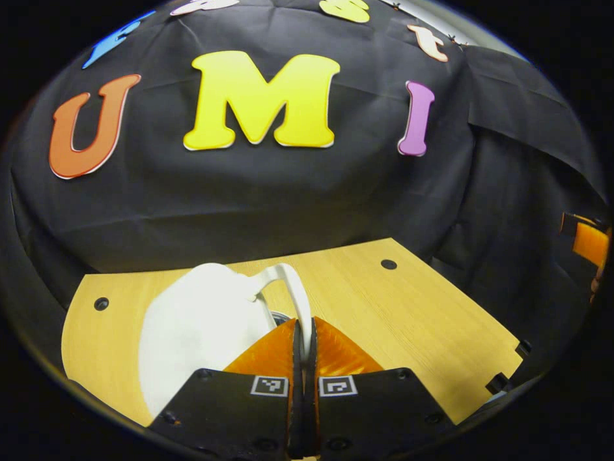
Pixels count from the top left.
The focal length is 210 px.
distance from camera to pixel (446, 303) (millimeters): 433
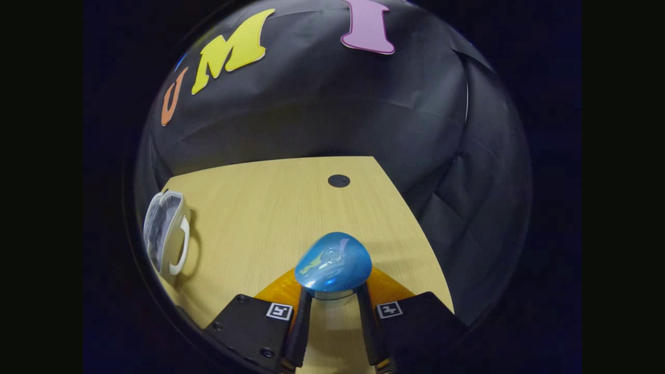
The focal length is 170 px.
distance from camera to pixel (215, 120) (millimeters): 413
